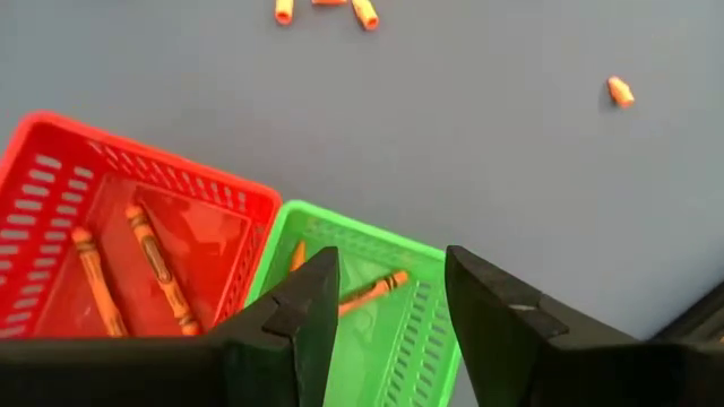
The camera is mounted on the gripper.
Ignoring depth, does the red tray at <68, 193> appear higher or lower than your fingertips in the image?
higher

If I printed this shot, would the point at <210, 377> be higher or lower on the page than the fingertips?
lower

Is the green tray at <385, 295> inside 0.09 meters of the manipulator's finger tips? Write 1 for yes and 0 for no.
0

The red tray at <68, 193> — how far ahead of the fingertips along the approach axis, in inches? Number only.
3.1

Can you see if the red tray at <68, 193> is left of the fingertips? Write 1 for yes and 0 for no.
1

